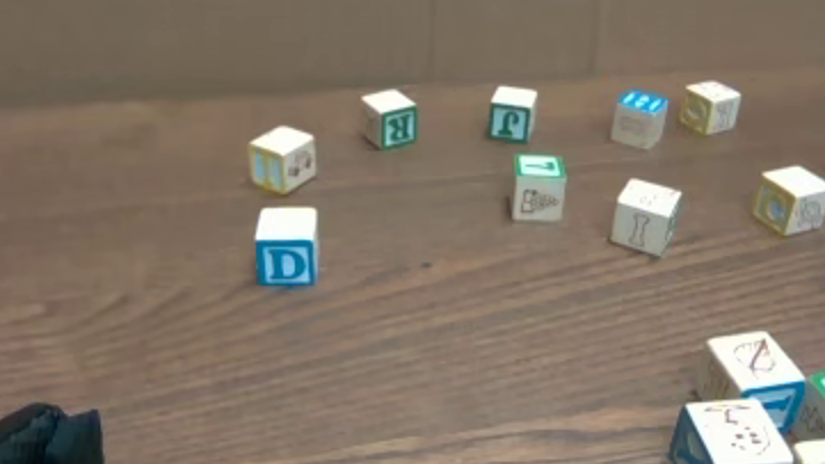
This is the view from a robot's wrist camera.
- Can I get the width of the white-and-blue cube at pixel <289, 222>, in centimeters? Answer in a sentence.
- The white-and-blue cube at pixel <289, 222> is roughly 3.1 cm across.
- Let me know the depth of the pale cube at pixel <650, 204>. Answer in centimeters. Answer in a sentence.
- The photo places the pale cube at pixel <650, 204> at a depth of 41.8 cm.
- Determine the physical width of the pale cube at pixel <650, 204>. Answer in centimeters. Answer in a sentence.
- The width of the pale cube at pixel <650, 204> is 3.4 cm.
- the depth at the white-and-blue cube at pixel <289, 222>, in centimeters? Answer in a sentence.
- From the viewpoint of this photo, the white-and-blue cube at pixel <289, 222> is 38.7 cm away.
